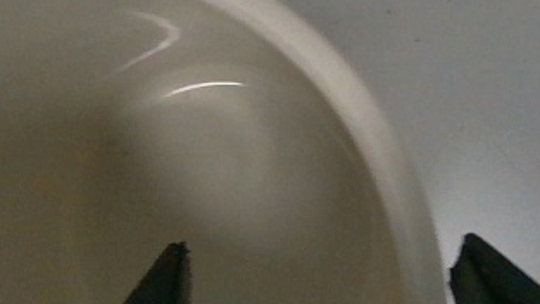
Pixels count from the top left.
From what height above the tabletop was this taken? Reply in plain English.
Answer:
The camera is 16.8 cm above the tabletop.
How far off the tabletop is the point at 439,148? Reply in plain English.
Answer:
The point at 439,148 is 0.0 cm above the tabletop.
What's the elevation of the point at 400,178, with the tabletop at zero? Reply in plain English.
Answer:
The point at 400,178 is 8.6 cm above the tabletop.
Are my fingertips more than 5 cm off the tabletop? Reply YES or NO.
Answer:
YES
